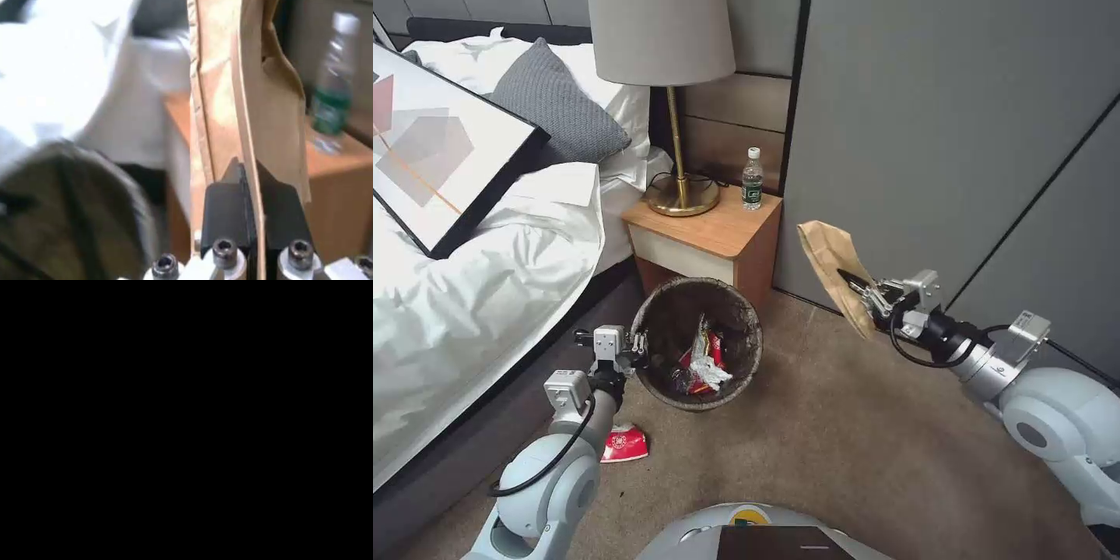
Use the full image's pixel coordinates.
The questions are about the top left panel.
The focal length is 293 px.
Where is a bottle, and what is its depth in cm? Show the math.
Location: (333, 88)
Endpoints: (318, 70), (352, 77)
Span in pixels = √((352 - 318)² + (77 - 70)²) = 35 px
Real span ≈ 5.8 cm
Distance from the camera = focal length × real span / span in pixels = 293 × 5.8 / 35 = 48.6 cm
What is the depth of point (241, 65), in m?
0.128
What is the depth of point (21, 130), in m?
0.589
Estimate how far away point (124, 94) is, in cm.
69.3
